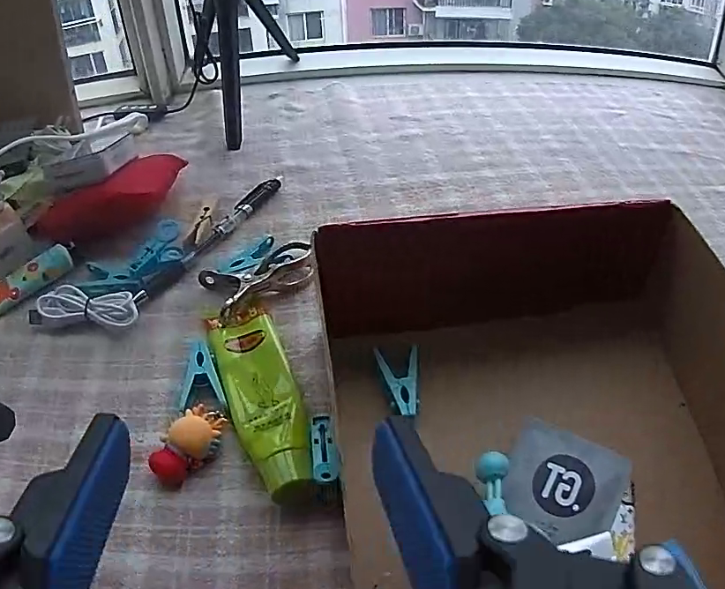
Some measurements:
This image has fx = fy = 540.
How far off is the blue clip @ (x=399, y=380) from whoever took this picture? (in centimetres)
31.8 cm, roughly.

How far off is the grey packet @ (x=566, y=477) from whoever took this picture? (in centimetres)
27.5 cm, roughly.

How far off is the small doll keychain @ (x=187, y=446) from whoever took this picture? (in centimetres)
28.0 cm, roughly.

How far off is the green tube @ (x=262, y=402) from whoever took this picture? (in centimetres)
30.6 cm, roughly.

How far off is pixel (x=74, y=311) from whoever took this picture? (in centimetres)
34.9 cm, roughly.

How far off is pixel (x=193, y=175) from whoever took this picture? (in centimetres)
48.2 cm, roughly.

